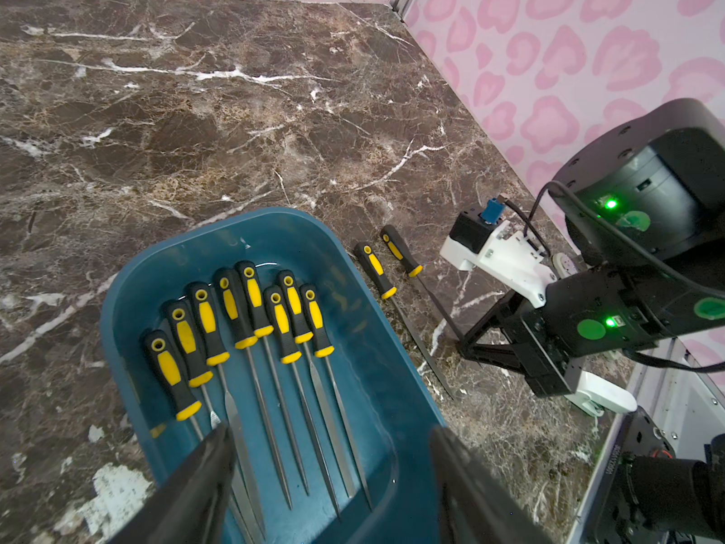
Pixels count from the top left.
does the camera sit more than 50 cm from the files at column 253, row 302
No

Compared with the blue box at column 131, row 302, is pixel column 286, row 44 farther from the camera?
Yes

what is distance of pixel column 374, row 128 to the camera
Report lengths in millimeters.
Approx. 429 mm

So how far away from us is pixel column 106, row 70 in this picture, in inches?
Approx. 10.8 in

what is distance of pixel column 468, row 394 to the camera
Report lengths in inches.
Approx. 13.0 in

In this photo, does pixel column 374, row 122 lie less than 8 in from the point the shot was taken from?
No

